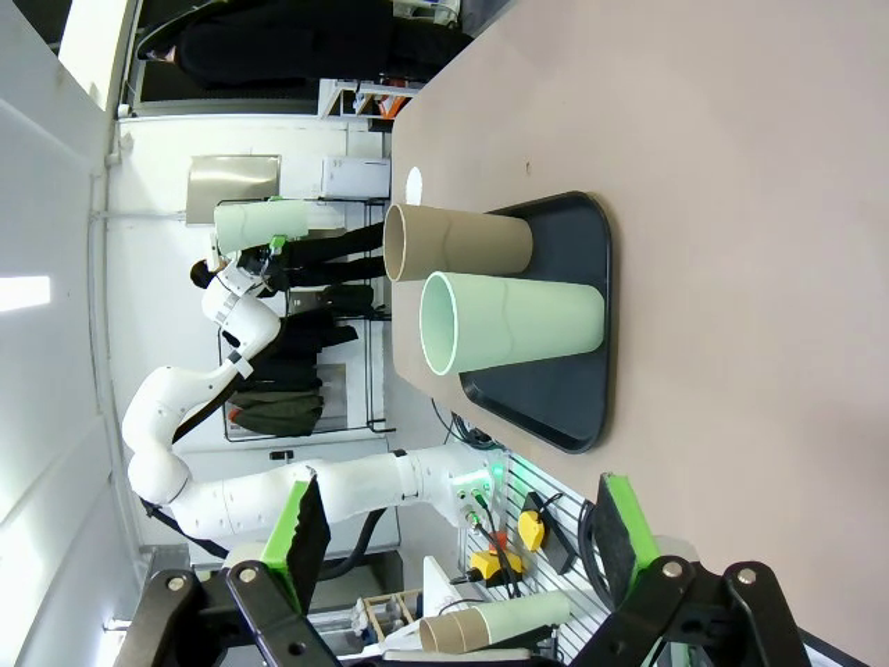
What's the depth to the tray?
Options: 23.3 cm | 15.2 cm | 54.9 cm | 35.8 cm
54.9 cm
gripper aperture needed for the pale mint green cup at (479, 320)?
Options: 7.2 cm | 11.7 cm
7.2 cm
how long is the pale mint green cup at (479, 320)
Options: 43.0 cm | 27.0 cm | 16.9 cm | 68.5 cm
16.9 cm
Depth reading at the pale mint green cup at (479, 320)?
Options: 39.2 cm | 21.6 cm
39.2 cm
